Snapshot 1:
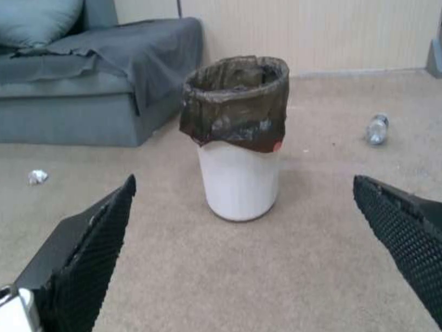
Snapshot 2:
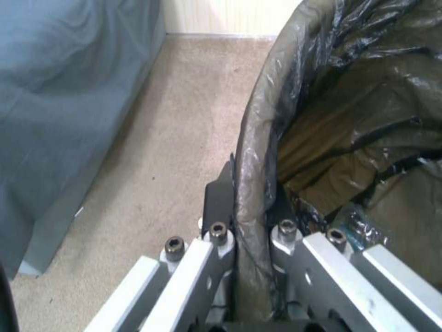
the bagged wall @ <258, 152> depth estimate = 0.112 m
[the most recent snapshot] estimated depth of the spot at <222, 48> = 0.872 m
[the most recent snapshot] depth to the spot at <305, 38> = 0.125 m
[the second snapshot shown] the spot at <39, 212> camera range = 0.374 m
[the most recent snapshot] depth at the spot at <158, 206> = 0.541 m
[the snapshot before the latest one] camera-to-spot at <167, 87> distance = 1.181 m
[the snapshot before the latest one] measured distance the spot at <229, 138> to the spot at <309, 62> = 1.174 m
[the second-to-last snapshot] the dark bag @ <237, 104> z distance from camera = 0.551 m
